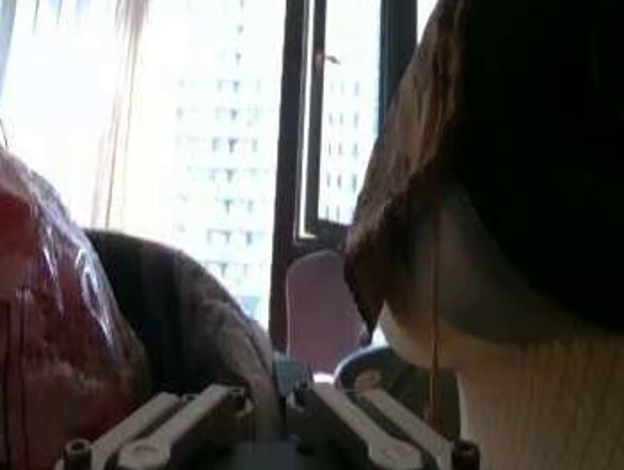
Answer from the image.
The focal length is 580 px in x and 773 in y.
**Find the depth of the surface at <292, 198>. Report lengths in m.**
About 3.106 m.

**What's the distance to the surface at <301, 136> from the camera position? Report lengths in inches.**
About 124.4 in.

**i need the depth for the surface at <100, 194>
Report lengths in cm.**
About 294.1 cm.

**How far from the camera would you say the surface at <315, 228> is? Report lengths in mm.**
About 2876 mm.

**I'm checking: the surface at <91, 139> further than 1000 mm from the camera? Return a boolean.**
True

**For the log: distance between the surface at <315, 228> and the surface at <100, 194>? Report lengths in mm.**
About 1144 mm.

